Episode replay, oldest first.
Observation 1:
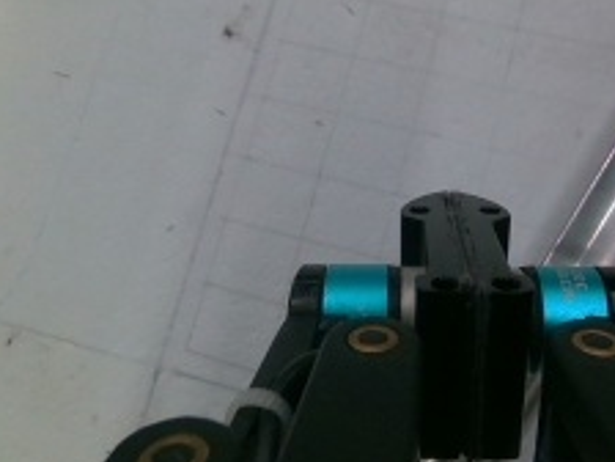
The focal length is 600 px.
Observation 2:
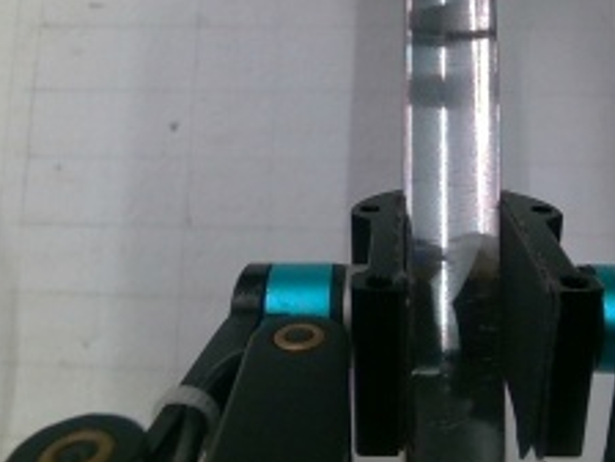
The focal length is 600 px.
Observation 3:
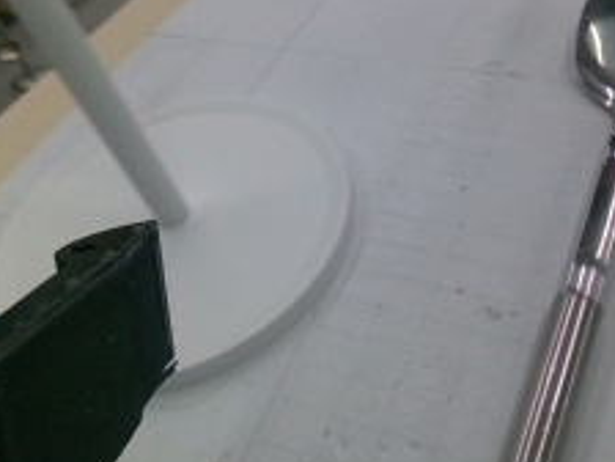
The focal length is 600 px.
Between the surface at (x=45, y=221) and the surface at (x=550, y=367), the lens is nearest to the surface at (x=550, y=367).
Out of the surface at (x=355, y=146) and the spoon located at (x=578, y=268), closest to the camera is the spoon located at (x=578, y=268).
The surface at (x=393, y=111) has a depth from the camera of 39.4 centimetres.
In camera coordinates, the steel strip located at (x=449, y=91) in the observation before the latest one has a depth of 9.2 centimetres.
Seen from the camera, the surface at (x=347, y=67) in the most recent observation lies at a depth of 43.7 centimetres.
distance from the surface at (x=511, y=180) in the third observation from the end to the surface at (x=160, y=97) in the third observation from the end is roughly 11.2 centimetres
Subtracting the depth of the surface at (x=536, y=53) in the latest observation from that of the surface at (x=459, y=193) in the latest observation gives -6.9 centimetres.
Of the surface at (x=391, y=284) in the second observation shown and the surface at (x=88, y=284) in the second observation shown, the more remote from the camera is the surface at (x=88, y=284) in the second observation shown.
